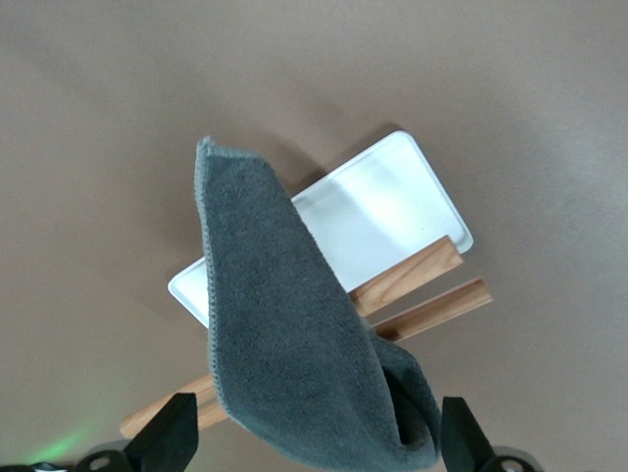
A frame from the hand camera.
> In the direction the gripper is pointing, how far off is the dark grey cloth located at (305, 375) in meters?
approx. 0.031 m
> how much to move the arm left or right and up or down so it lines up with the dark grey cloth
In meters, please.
left by 0.009 m / up by 0.006 m
